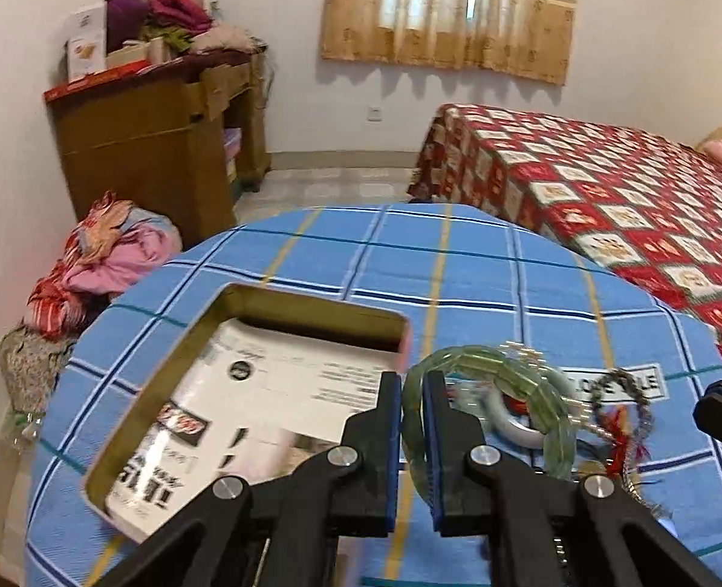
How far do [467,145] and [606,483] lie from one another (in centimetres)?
105.5

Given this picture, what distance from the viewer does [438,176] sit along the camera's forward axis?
4.405 feet

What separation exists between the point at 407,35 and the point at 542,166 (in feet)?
5.066

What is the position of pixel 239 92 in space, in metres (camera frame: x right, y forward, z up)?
(-0.594, 1.488, 0.917)

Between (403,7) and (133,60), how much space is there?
1.432 meters

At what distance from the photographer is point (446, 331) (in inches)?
11.73

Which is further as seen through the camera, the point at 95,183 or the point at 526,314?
the point at 95,183

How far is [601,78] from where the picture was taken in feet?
5.776

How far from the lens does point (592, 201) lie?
1.781 ft

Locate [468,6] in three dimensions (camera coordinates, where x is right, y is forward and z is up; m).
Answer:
(0.540, 1.555, 1.604)

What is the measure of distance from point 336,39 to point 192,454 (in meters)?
2.106

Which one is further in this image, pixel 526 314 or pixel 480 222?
pixel 480 222

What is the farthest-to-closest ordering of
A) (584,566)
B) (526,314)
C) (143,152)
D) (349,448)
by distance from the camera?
(143,152), (526,314), (349,448), (584,566)

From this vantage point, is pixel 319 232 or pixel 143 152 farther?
pixel 143 152

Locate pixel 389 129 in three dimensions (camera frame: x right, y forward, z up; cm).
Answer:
(15.7, 212.7, 100.2)

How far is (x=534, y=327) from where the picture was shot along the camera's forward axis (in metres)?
0.293

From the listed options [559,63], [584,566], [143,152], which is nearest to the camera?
[584,566]

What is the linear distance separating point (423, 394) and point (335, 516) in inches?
2.01

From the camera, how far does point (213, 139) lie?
3.798 ft

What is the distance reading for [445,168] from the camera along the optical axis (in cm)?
122.7

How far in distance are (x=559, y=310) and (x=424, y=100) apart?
207.2 centimetres

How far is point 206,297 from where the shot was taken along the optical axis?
1.051ft

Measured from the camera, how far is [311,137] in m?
2.141
